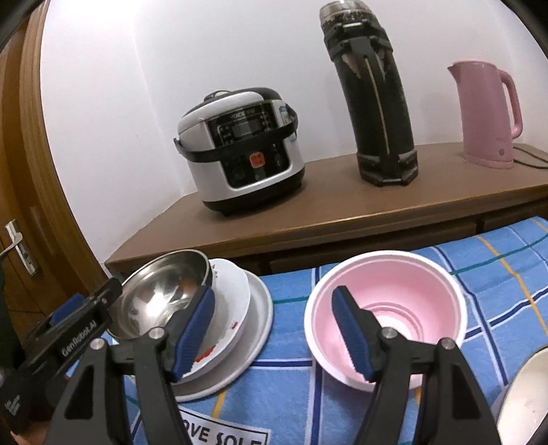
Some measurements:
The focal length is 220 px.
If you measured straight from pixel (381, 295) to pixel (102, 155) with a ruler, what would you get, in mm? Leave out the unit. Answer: 623
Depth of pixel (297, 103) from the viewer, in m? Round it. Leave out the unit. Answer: 0.56
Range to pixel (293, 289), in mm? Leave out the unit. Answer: 241
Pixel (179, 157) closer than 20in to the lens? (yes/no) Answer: No
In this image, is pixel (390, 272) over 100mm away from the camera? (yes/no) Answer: Yes
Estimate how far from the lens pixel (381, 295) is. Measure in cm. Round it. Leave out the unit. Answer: 17
